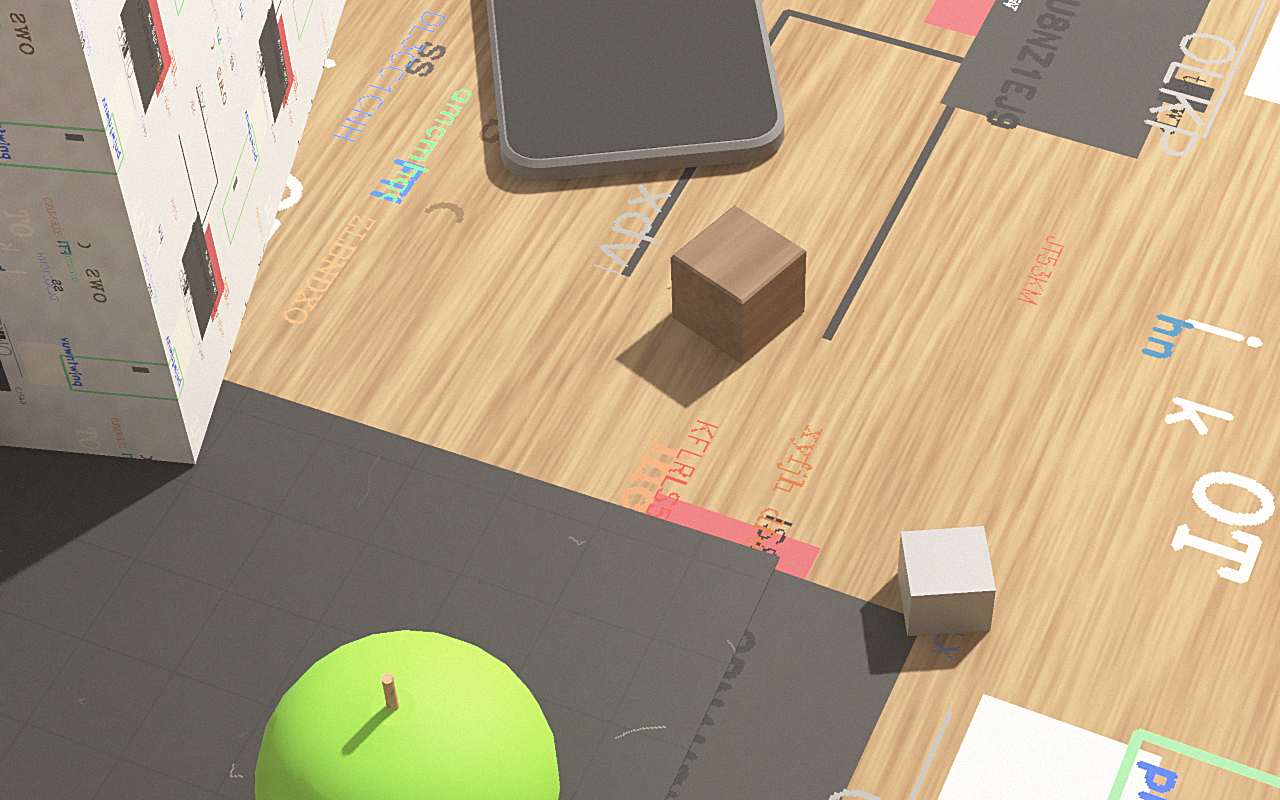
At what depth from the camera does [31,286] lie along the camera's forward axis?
1.861 ft

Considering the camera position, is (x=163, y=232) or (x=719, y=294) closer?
(x=163, y=232)

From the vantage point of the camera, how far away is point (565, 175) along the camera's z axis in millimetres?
668

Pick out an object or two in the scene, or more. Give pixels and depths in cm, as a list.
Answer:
- block (946, 581): 56.4 cm

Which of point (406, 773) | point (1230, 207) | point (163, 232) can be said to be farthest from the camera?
point (1230, 207)

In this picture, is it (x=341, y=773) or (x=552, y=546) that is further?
(x=552, y=546)

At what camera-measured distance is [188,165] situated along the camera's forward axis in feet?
1.914

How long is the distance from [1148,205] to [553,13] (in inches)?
6.82

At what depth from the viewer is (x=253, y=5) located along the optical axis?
62.5cm

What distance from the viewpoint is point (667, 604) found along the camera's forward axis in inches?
22.87

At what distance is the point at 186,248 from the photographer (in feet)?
1.928

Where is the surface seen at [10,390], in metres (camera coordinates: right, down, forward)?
(-0.150, -0.002, 0.598)

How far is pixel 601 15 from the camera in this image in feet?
2.297

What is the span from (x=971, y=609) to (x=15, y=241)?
229 mm

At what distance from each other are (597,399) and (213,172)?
0.109 meters

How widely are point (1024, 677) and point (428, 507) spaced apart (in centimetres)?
14.7

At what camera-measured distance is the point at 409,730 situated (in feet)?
1.619

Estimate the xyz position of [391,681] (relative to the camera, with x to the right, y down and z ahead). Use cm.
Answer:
(-4.8, 5.5, 48.8)
